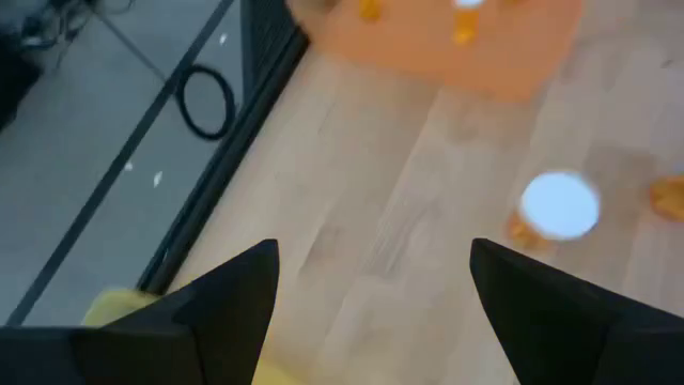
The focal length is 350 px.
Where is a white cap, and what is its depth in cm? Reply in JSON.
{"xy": [559, 201], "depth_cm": 22.3}
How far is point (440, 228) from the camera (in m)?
0.297
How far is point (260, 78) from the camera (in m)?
0.366
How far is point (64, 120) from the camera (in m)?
1.641
